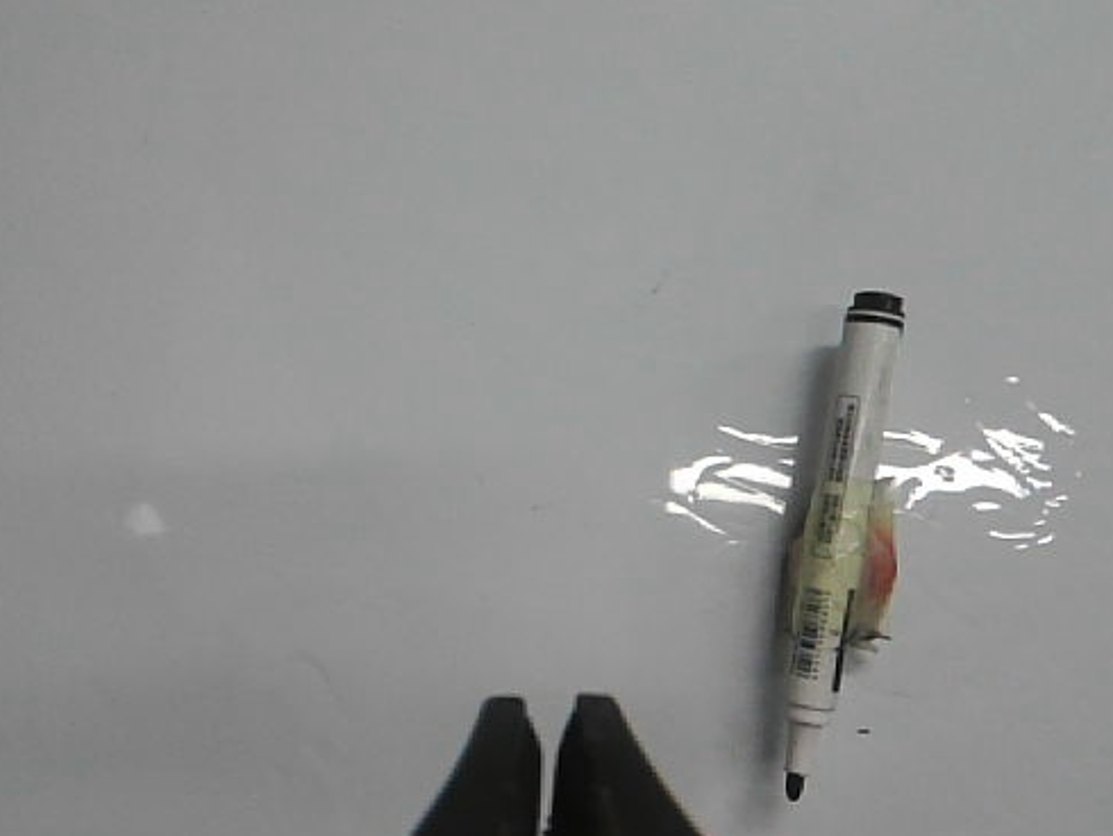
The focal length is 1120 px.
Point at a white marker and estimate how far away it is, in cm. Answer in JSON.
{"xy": [837, 525], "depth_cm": 29.4}
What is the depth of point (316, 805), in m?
0.319
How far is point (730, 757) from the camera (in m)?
0.318
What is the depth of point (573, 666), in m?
0.319
